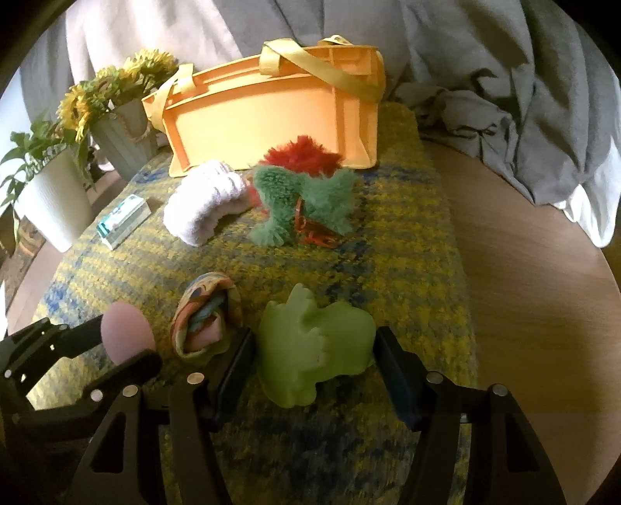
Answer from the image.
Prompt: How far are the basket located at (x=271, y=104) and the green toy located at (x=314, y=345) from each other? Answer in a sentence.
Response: The distance from the basket to the green toy is 234 mm.

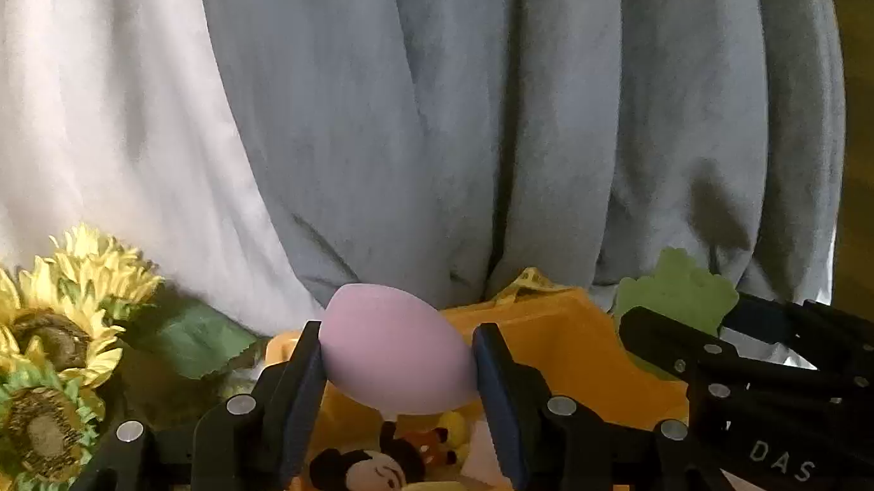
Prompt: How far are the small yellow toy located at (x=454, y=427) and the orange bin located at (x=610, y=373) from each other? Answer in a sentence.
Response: The distance from the small yellow toy located at (x=454, y=427) to the orange bin is 149 mm.

